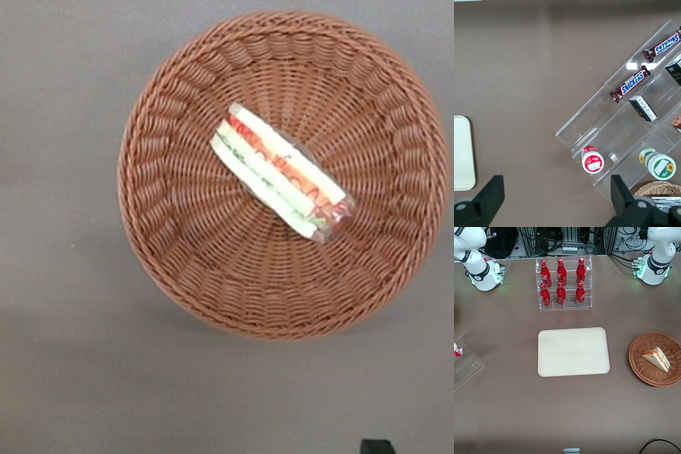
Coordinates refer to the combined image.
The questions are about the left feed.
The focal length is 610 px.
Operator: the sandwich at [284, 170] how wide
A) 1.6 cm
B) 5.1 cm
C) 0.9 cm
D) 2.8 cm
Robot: B) 5.1 cm
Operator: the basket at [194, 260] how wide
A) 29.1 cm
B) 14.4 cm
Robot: A) 29.1 cm
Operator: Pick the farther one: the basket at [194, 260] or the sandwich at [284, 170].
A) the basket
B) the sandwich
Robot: A) the basket
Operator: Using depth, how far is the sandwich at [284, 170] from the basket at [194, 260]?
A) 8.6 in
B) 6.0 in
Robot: B) 6.0 in
